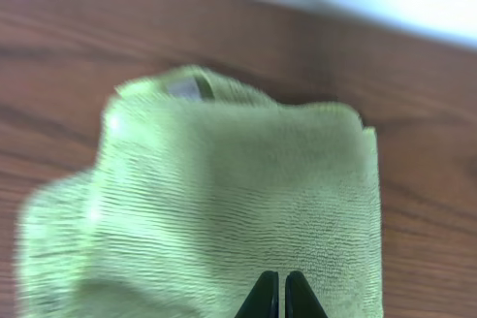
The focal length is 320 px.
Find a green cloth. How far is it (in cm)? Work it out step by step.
Position in the image: (226, 193)
Edge pixels: (22, 212), (379, 202)
Size in the image = √((379 - 22)² + (212 - 202)²) = 357 px
Actual size ≈ 21.9 cm
Depth = focal length × actual size / size in the image = 320 × 21.9 / 357 = 19.6 cm
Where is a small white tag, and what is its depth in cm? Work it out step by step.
Position in the image: (183, 88)
Edge pixels: (167, 88), (198, 88)
Size in the image = 198 - 167 = 31 px
Actual size ≈ 2.0 cm
Depth = focal length × actual size / size in the image = 320 × 2.0 / 31 = 20.6 cm
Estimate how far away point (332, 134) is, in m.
0.200
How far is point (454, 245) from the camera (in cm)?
23.9
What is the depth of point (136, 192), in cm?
17.2
